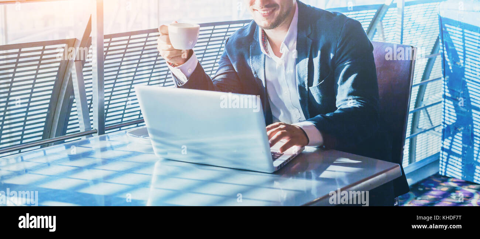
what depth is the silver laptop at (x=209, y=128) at 189.6 centimeters
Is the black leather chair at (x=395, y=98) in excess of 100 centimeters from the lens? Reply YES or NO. YES
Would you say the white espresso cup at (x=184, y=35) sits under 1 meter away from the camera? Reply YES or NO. NO
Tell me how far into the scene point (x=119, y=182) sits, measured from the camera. 190.8 centimeters
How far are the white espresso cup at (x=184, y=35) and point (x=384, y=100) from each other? 68.4 centimeters
